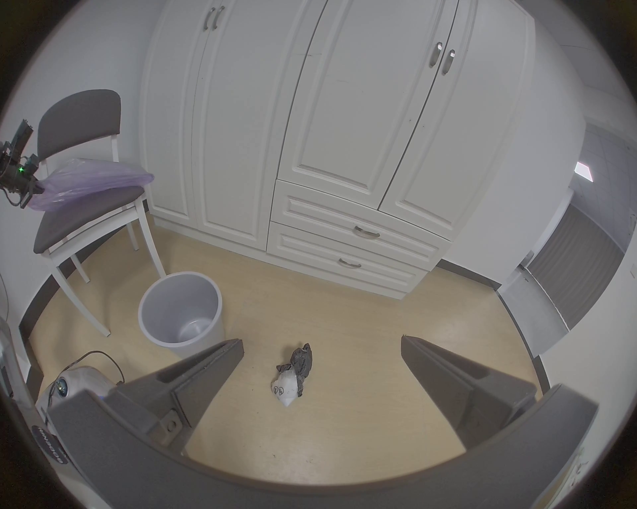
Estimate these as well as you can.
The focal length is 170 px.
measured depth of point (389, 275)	82cm.
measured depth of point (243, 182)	62cm.
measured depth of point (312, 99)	42cm.
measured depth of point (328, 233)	71cm.
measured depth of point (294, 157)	55cm.
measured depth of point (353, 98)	41cm.
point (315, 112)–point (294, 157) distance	17cm.
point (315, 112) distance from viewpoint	45cm.
